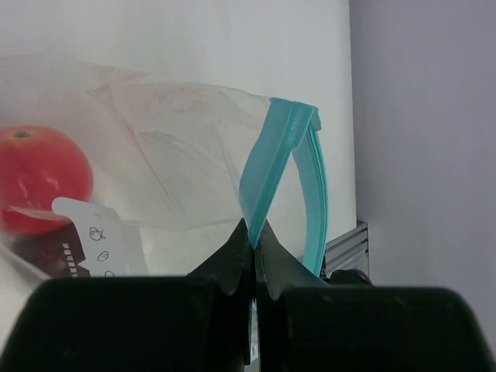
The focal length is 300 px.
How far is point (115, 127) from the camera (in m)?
0.332
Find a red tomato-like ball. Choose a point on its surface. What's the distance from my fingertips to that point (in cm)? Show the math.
Where the fingertips would meet: pixel (253, 225), depth ~ 14.9 cm
Red tomato-like ball: pixel (43, 167), depth ~ 23.1 cm
Forward = object depth - fingertip depth = 23.1 - 14.9 = 8.2 cm
Right of the fingertips ~ -16.2 cm
Down from the fingertips ~ -3.4 cm
Total distance = sqrt(forward**2 + right**2 + down**2) = sqrt(8.2**2 + (-16.2)**2 + (-3.4)**2) = 18.5 cm
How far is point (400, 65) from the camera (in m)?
0.661
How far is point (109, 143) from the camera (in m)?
0.329
